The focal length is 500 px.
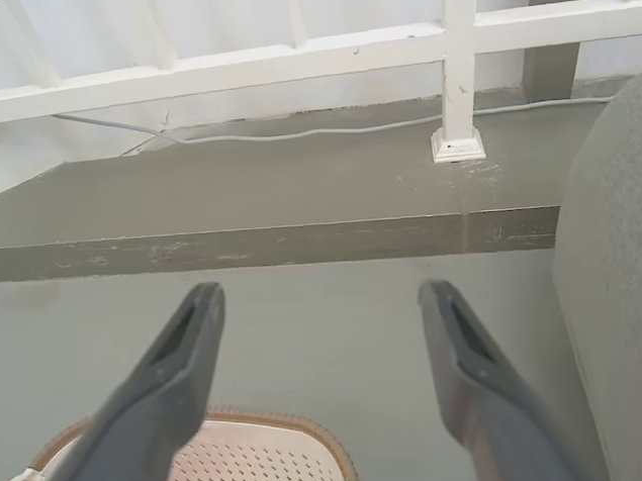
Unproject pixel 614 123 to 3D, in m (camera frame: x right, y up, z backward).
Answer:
(0.221, 0.088, -0.383)

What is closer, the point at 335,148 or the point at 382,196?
the point at 382,196

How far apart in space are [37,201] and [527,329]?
83.1 centimetres

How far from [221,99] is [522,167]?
58.7 centimetres

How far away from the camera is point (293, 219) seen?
70.9cm

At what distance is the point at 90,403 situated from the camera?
0.615 m

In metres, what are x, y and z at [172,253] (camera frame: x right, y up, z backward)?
(-0.228, -0.020, -0.756)

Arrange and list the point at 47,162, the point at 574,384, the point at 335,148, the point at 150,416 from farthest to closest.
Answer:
the point at 47,162 > the point at 335,148 > the point at 574,384 > the point at 150,416

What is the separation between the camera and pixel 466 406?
0.273 feet

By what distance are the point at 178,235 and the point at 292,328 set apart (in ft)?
0.752

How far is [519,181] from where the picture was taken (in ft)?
2.247

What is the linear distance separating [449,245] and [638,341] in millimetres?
384

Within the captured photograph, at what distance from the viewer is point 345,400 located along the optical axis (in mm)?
559

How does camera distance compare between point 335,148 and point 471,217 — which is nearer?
point 471,217

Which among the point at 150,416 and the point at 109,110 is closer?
the point at 150,416

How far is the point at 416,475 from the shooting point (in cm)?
48.3

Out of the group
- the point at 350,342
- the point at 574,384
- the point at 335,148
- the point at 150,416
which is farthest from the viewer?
the point at 335,148

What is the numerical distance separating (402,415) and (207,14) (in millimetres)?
761

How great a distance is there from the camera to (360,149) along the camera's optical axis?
82.5cm

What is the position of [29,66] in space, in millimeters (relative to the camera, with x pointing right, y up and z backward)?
(-441, 265, -739)

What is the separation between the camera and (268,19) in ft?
2.954

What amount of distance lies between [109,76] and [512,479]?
815mm

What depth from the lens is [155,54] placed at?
2.318 feet
